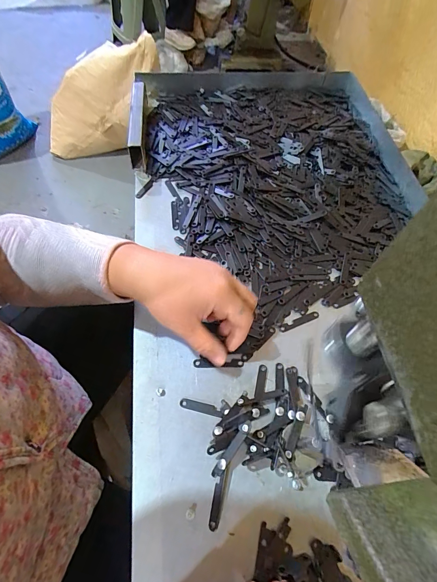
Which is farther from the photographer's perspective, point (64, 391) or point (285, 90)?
point (285, 90)

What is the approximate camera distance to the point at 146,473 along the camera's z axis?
282 millimetres

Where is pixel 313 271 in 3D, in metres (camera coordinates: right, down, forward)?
(0.119, -0.024, 0.397)

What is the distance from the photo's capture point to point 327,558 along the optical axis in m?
0.253

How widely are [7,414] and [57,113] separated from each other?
5.521 ft

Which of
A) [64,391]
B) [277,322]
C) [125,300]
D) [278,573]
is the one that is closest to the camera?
[278,573]

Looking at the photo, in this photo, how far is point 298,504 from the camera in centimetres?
27.8

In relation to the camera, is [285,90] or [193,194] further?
[285,90]

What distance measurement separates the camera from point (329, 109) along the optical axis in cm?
56.0

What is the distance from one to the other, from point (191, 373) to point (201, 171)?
302mm

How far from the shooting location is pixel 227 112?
1.778ft

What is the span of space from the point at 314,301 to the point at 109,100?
1.501 meters

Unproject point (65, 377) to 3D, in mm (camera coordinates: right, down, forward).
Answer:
(-198, 112, 411)

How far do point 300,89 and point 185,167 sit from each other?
0.951 feet

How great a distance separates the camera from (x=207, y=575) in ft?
0.820

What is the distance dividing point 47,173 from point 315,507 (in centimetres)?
178.2

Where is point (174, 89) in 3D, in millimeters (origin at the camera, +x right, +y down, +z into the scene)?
(-81, -365, 575)

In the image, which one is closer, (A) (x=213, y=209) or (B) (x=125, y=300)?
(B) (x=125, y=300)

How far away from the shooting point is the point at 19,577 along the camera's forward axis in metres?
0.245

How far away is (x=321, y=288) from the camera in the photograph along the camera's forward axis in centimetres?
38.5

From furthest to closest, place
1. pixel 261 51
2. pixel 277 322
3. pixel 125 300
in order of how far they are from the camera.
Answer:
1. pixel 261 51
2. pixel 277 322
3. pixel 125 300

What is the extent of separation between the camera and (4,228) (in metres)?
0.326

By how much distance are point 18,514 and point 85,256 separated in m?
0.214
